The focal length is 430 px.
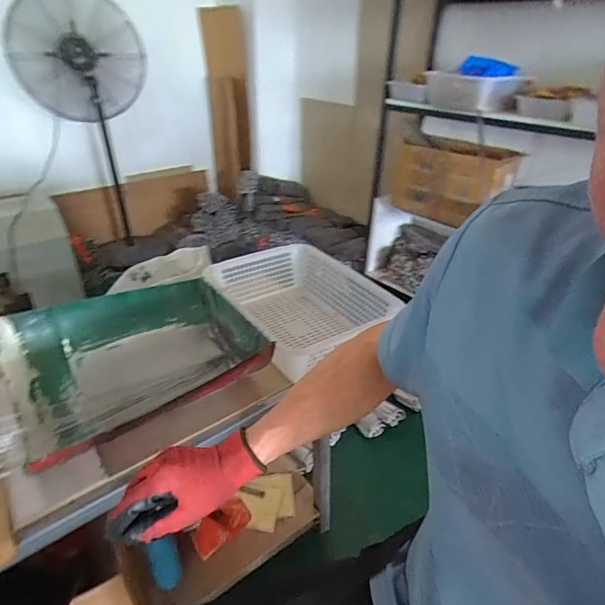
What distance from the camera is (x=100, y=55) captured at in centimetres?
161.1

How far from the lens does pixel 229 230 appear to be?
2216 mm

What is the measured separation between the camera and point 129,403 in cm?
73.9

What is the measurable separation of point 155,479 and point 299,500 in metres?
0.710

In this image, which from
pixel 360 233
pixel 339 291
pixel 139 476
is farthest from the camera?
pixel 360 233

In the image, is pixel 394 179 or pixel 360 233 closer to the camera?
pixel 394 179

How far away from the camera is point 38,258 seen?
1.669 metres

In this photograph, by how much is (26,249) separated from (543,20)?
184.1 centimetres

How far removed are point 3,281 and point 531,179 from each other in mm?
1976

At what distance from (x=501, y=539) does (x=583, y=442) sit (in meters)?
0.108

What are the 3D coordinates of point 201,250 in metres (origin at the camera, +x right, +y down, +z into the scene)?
(-0.312, -0.161, 1.332)

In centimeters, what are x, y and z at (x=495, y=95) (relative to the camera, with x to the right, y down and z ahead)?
(58.3, -62.3, 129.4)

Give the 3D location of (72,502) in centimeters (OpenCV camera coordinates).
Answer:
(-32.3, 28.1, 60.2)

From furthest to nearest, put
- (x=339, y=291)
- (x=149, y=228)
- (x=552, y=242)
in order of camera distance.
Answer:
(x=149, y=228)
(x=339, y=291)
(x=552, y=242)

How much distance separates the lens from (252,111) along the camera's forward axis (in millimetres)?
2066

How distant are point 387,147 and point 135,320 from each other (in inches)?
47.48

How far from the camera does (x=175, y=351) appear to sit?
2.718 feet

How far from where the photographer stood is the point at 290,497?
1056mm

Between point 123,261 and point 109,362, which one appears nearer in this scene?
point 109,362

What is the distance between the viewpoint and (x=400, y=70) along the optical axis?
4.962ft

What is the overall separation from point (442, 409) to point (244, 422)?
0.499 meters

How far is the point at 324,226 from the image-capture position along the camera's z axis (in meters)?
2.103

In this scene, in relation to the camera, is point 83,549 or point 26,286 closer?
point 83,549
